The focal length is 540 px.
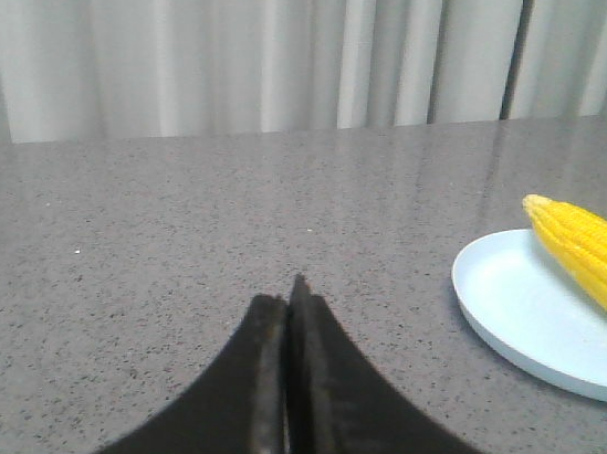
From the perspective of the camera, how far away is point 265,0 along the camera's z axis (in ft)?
2.146

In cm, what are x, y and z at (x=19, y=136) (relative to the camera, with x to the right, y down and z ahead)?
(-35.5, -11.3, 67.1)

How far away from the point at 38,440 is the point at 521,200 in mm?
467

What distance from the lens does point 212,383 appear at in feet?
0.256

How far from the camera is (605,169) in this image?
627mm

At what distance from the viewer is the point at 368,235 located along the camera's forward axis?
482 mm

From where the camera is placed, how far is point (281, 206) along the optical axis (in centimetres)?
53.0

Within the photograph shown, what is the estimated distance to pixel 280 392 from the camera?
80 mm

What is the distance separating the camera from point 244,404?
7.2 centimetres

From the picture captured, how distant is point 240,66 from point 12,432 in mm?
522

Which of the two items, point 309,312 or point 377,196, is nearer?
point 309,312

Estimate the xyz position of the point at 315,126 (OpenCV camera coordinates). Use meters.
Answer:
(0.017, -0.142, 0.760)

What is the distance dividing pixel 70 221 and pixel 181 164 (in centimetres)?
16.2

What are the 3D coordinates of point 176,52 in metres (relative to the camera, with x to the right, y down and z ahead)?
(-0.157, -0.215, 0.660)

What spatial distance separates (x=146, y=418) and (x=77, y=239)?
220 millimetres

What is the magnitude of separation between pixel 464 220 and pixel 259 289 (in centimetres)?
21.8

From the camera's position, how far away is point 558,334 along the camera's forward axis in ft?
1.203

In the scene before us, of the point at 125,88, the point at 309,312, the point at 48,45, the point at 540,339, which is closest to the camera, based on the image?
the point at 309,312

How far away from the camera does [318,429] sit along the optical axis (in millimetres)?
75

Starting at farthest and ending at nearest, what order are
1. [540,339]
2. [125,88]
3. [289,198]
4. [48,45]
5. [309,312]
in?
[125,88] > [48,45] > [289,198] > [540,339] > [309,312]

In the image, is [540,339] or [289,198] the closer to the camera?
[540,339]

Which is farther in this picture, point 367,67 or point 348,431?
point 367,67

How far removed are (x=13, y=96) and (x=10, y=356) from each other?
1.391 feet
